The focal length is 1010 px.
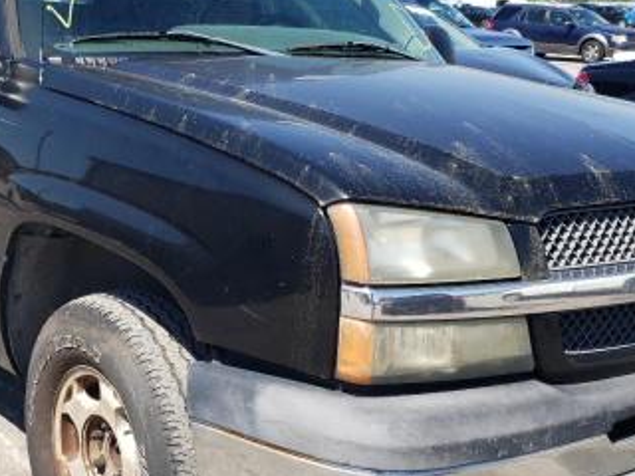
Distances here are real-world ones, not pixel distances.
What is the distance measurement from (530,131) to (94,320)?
43.3 inches

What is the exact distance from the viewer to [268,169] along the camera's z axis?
6.58 ft

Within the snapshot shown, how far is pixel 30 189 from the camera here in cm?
258

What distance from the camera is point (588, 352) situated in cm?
209

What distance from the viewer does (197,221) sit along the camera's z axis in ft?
6.86

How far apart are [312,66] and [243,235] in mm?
989

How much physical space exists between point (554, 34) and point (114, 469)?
92.5 feet

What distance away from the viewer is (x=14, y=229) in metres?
2.69

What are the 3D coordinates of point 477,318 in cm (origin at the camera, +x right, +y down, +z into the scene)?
(30, 15, 193)

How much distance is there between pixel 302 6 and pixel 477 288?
1814 mm

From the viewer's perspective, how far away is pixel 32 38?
2816 mm

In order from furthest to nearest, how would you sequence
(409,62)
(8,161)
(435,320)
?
(409,62)
(8,161)
(435,320)

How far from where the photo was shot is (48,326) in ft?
8.27

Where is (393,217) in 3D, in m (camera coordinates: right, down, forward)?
(0.14, -0.04, 1.93)

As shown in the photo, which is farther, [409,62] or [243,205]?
[409,62]

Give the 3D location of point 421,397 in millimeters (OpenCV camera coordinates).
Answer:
(194, 300, 1902)

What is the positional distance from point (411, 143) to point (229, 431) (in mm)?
709

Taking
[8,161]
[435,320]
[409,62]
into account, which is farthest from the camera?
[409,62]

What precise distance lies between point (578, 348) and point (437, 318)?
37cm

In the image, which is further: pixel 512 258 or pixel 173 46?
pixel 173 46

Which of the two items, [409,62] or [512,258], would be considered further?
[409,62]

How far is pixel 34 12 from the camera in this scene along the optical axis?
288cm

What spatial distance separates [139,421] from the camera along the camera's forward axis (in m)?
2.19
